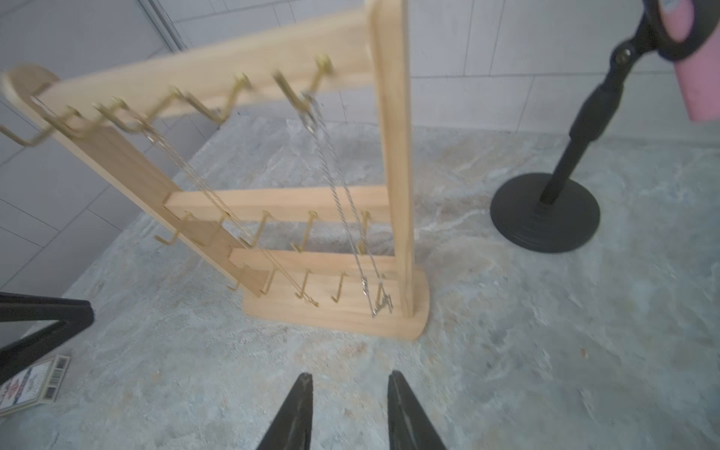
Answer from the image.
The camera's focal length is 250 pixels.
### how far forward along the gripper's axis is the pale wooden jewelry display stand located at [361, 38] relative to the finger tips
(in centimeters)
about 4.8cm

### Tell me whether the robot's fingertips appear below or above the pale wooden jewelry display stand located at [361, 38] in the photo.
below

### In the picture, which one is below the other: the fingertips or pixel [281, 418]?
pixel [281, 418]

